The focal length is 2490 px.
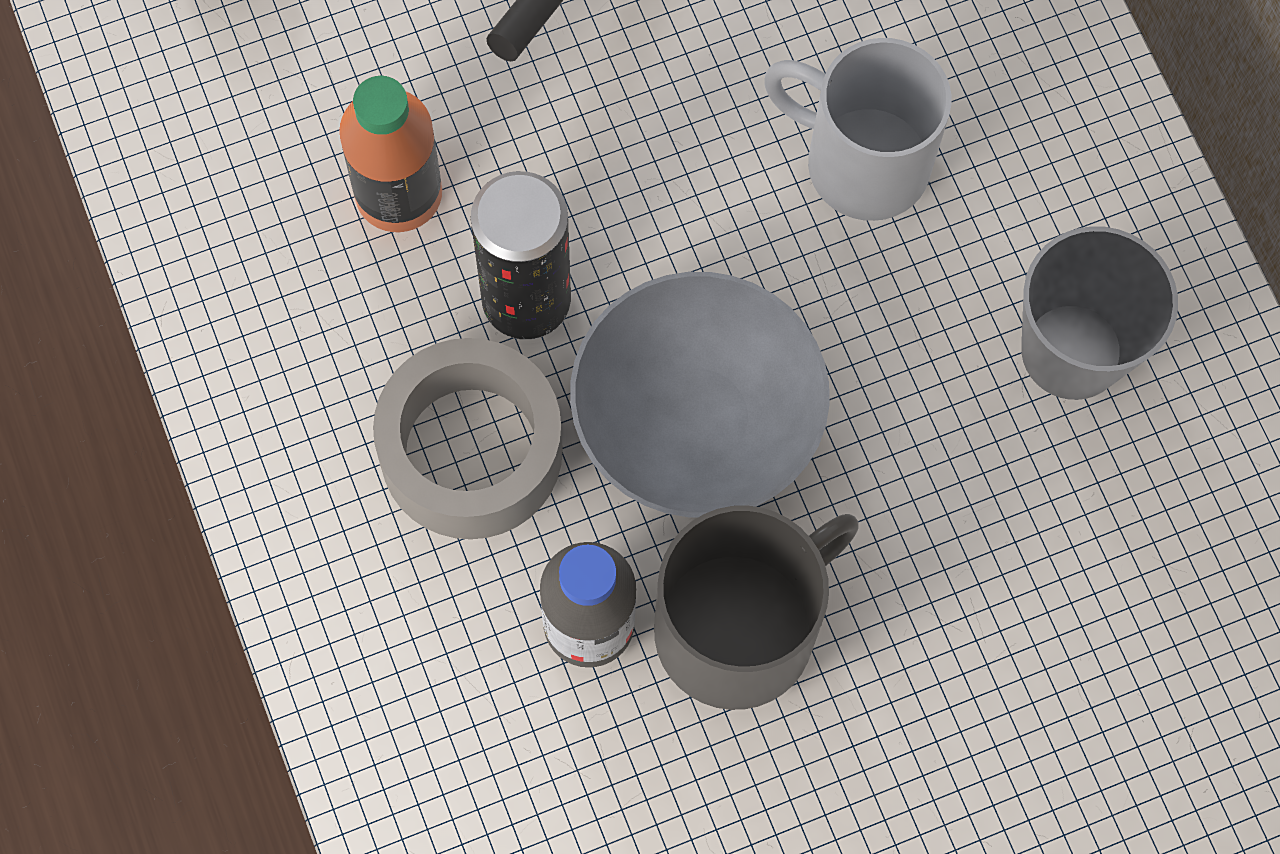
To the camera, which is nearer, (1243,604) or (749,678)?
(749,678)

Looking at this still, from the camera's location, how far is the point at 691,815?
139.1 cm

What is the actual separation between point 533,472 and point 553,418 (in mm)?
34

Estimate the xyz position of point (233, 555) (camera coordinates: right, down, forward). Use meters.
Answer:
(-0.234, 0.074, 1.433)

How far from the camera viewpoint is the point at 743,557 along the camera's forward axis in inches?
56.37

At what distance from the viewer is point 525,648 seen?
141.8 centimetres

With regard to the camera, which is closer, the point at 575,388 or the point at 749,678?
the point at 749,678

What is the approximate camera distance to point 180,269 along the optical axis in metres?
1.486

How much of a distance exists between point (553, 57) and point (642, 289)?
0.607 feet

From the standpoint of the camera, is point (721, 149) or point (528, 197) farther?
point (721, 149)

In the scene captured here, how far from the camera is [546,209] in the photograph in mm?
1356

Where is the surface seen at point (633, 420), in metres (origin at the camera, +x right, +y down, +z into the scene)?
(-0.004, -0.004, 1.456)

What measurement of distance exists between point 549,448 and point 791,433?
0.469ft

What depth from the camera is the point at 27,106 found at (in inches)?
88.37

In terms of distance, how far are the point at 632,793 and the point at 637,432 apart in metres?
0.210

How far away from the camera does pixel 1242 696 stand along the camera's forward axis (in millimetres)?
1416

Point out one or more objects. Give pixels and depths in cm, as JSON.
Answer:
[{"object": "can", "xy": [522, 254], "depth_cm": 134.9}]

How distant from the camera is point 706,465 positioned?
144.9 centimetres
